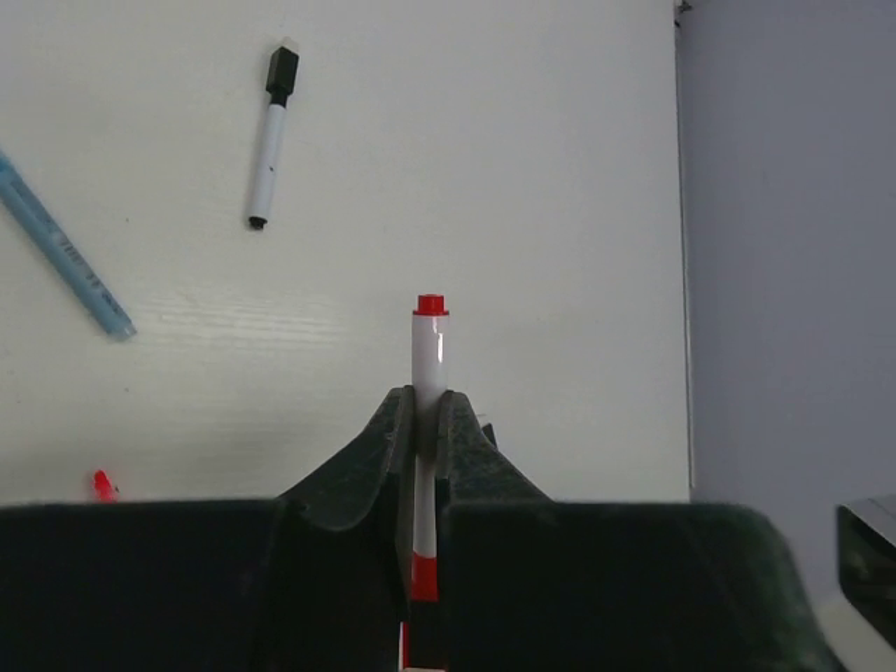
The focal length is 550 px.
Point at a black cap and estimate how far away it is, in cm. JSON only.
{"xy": [284, 62], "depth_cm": 30.5}
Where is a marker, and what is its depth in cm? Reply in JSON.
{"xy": [20, 199], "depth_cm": 22.5}
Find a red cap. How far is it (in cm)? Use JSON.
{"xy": [430, 304], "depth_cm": 13.6}
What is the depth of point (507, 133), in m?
0.46
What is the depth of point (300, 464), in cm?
31.0
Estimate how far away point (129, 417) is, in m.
0.25
